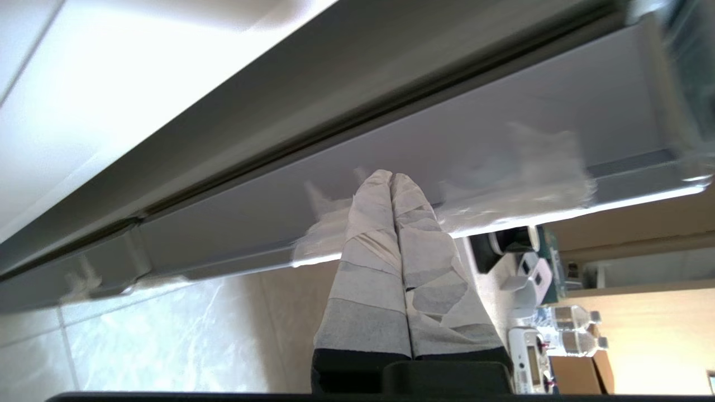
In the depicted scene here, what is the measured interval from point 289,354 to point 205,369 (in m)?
0.336

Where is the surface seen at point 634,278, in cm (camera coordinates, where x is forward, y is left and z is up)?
(208.3, -160.2, -43.6)

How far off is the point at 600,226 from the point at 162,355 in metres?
2.208

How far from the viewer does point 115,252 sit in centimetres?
39.2

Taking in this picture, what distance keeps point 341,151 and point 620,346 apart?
2.025m

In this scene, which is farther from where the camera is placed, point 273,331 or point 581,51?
point 273,331

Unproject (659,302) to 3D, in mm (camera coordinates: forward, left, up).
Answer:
(1600, -1343, -441)

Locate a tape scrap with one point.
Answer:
[525,173]

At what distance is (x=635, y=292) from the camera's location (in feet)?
5.423

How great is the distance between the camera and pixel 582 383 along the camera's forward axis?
103.3 cm

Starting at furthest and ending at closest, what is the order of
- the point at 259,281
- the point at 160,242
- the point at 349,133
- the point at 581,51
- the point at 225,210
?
the point at 259,281 → the point at 160,242 → the point at 225,210 → the point at 349,133 → the point at 581,51

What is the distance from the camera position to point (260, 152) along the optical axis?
24.8 cm

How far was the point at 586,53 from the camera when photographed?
0.150m

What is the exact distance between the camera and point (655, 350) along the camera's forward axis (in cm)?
160.0

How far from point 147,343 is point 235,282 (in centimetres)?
33.1

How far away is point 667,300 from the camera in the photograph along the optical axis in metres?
1.587

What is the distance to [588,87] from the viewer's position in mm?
154

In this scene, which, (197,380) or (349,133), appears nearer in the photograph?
(349,133)
